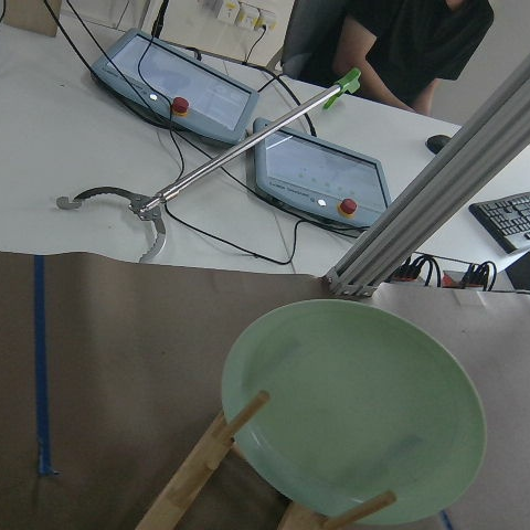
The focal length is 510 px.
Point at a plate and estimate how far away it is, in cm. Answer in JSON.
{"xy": [372, 413], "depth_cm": 38.7}
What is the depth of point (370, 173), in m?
1.066
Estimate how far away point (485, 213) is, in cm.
119.2
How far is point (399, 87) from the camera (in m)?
1.623
